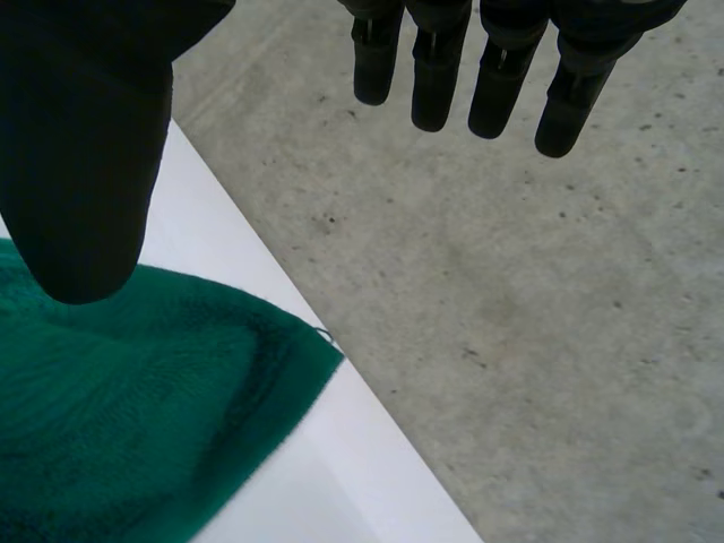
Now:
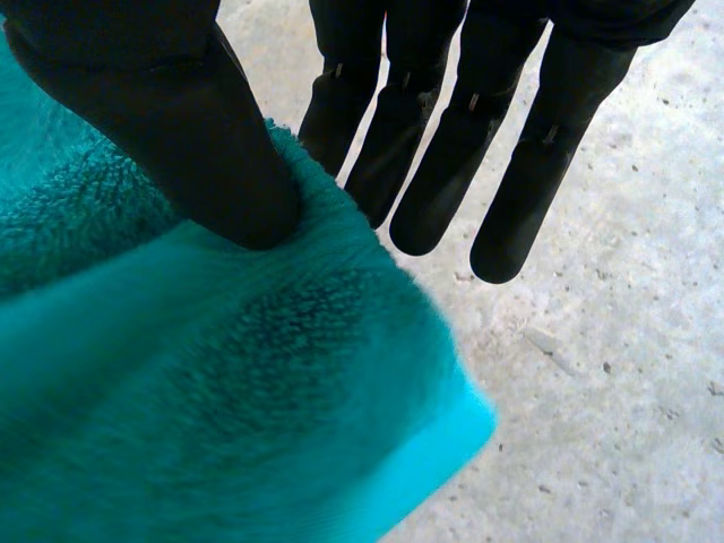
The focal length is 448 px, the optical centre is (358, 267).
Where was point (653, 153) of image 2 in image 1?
out of view
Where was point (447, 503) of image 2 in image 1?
[637, 132]
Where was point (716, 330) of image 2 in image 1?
out of view
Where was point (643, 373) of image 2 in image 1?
out of view
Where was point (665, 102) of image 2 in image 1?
out of view
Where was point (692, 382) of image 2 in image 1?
out of view
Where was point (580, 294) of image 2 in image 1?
out of view
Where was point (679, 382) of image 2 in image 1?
out of view
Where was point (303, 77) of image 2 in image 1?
out of view
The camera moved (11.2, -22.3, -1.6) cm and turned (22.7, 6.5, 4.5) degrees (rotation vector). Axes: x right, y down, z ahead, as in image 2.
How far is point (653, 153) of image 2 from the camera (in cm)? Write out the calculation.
Match in image 1: out of view, so can't triangulate
Estimated depth ≈ 58.9 cm
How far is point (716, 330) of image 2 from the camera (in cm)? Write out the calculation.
Match in image 1: out of view, so can't triangulate
Estimated depth ≈ 49.9 cm
